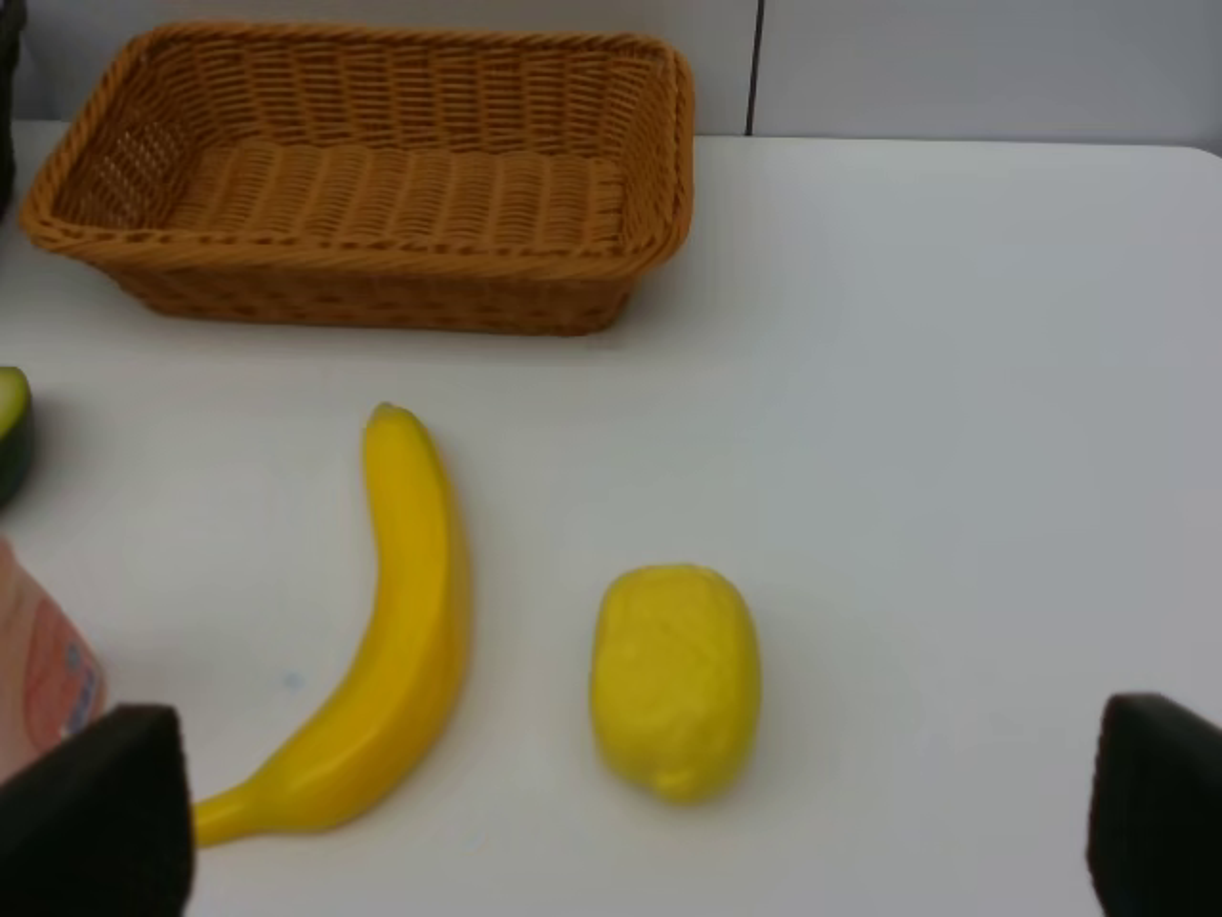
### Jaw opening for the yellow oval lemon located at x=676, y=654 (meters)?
0.054 meters

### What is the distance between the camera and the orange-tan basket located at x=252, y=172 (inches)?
24.9 inches

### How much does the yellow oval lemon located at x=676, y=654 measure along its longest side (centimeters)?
7.8 centimeters

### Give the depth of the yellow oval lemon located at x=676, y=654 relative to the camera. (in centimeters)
37.3 centimeters

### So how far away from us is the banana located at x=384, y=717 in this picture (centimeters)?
38.6 centimeters

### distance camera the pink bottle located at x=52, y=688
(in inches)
15.4 inches

